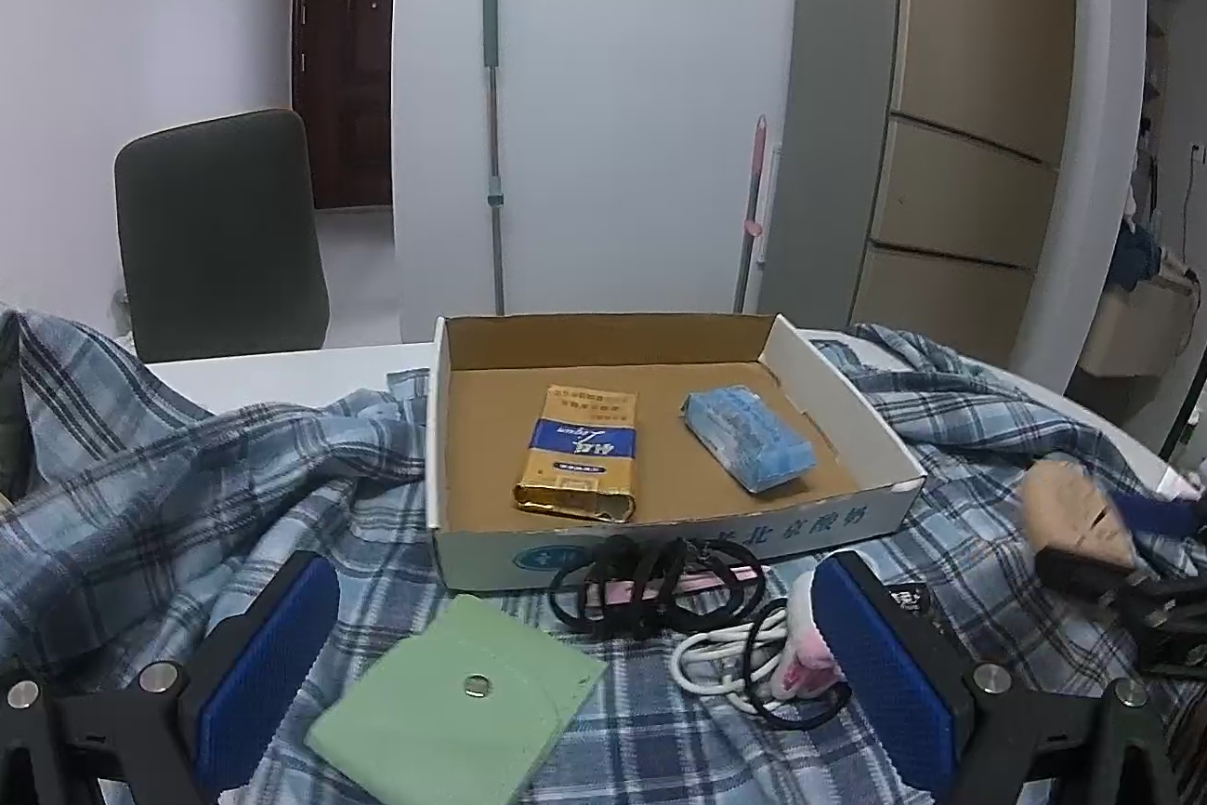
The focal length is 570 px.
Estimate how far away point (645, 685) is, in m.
0.20
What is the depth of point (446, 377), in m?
0.34
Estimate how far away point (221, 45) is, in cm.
218.6
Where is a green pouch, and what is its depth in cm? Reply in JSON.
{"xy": [445, 754], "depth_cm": 15.7}
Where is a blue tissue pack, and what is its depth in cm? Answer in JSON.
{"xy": [744, 435], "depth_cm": 30.3}
